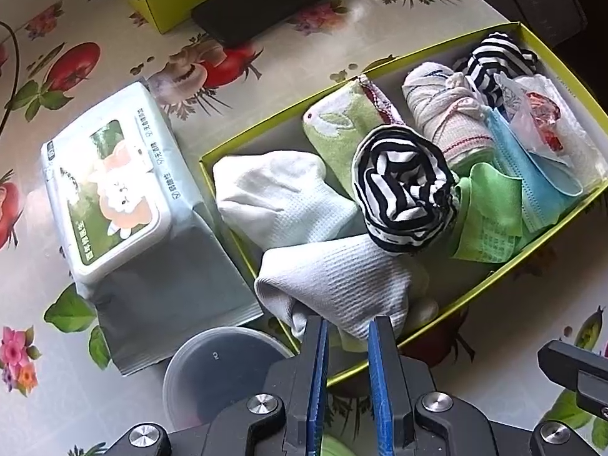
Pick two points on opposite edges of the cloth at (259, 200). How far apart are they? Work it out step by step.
True span ≈ 6.6 cm
Edge pixels: (218, 208), (332, 188)
Span in pixels = √((332 - 218)² + (208 - 188)²) = 116 px
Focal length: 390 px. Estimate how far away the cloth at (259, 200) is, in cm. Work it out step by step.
Depth = focal length × true span / span in pixels = 390 × 6.6 / 116 = 22.2 cm
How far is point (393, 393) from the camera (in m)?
0.084
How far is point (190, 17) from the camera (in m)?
0.310
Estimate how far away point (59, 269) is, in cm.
22.9
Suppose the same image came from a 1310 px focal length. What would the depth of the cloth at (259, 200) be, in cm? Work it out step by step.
Depth = focal length × true span / span in pixels = 1310 × 6.6 / 116 = 74.5 cm
